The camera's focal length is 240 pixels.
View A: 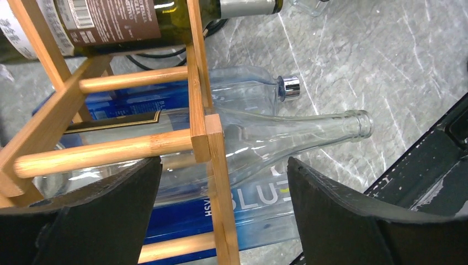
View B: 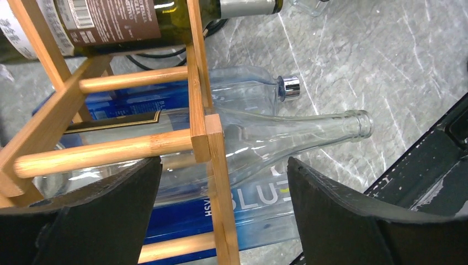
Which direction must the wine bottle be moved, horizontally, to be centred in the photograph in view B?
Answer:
Right
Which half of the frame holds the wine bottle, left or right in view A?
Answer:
Left
